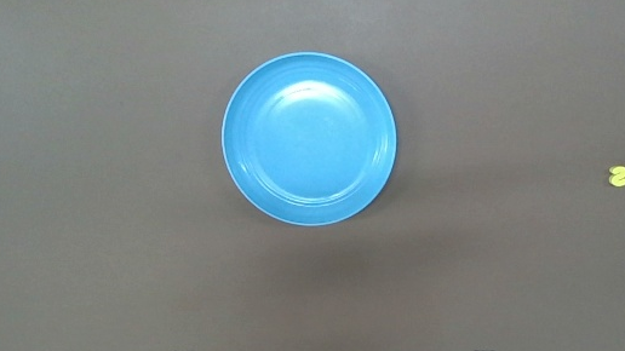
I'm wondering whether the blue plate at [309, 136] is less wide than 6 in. No
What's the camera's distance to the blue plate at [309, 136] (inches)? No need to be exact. About 21 in
